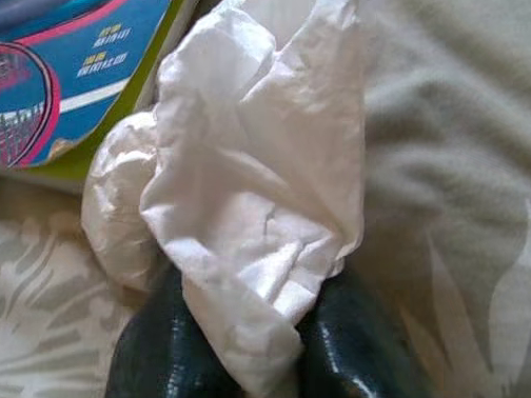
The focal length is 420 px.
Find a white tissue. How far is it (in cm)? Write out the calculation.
Location: (252, 200)
Edge pixels: (140, 202), (361, 202)
Size in pixels = 361 − 140 = 221 px
Real size ≈ 3.9 cm
Distance = focal length × real size / size in pixels = 420 × 3.9 / 221 = 7.4 cm
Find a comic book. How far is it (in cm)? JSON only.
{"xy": [26, 42], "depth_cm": 11.4}
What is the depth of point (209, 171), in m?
0.076
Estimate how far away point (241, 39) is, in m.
0.080
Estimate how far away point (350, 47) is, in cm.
7.2
